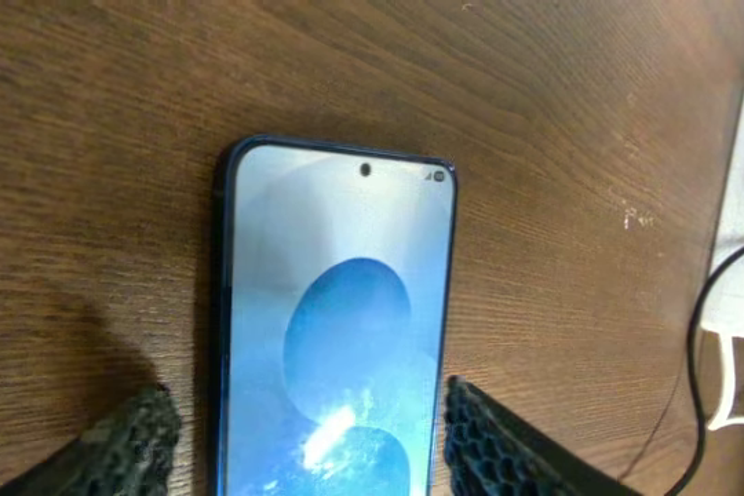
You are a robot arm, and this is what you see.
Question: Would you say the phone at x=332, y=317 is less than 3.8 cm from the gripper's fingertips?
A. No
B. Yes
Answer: B

